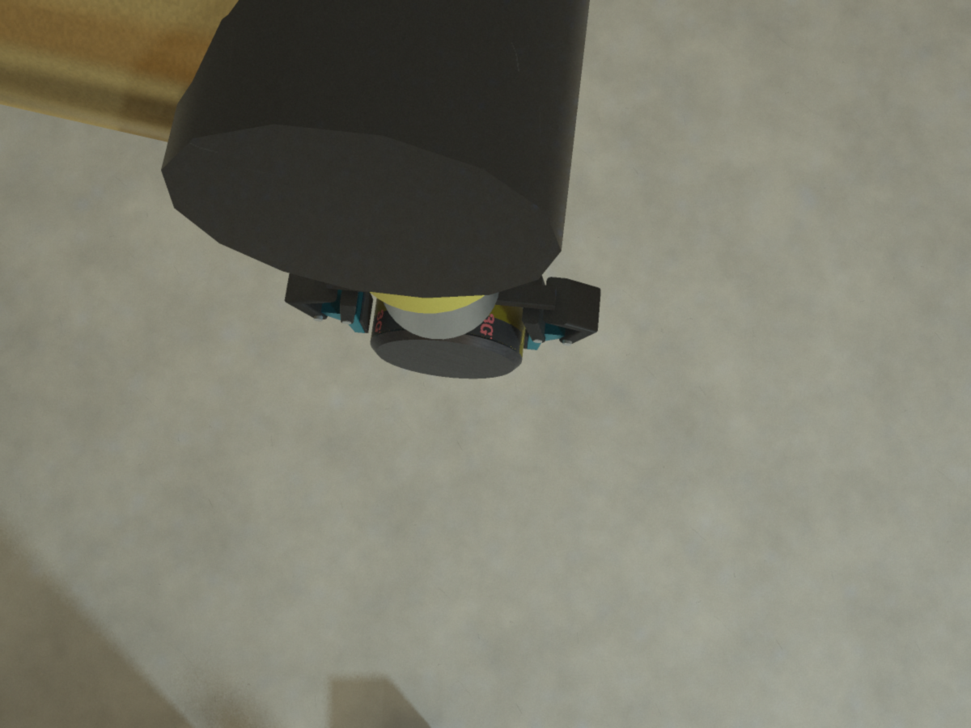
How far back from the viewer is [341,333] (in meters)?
0.794

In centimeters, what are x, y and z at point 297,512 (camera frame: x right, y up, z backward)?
(-16.1, -12.7, -75.3)

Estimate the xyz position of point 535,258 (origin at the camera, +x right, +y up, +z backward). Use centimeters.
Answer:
(1.3, 2.8, -23.0)

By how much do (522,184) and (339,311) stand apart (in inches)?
10.54

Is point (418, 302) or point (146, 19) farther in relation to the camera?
point (418, 302)

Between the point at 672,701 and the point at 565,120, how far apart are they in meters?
0.609

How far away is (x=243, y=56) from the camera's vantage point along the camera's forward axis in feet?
0.621

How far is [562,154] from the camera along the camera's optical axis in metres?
0.217

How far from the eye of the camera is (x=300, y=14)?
0.608 ft

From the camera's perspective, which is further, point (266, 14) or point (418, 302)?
point (418, 302)

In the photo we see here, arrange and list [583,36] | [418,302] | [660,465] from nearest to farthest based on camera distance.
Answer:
[583,36] → [418,302] → [660,465]

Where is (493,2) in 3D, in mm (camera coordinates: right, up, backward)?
(2, 80, -195)

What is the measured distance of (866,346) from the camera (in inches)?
30.94

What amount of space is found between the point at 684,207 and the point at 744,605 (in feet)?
1.185

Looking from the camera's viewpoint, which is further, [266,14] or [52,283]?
[52,283]

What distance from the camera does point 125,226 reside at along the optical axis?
82.4 cm

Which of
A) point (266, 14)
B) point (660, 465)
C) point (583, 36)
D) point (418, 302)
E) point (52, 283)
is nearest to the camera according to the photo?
point (266, 14)

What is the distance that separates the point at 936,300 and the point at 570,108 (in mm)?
692

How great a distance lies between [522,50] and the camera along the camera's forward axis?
0.199 meters

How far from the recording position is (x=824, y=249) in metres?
0.810

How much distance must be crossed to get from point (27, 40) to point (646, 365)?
0.640 m

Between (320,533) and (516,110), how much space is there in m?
0.605

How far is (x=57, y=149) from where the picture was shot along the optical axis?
845 mm
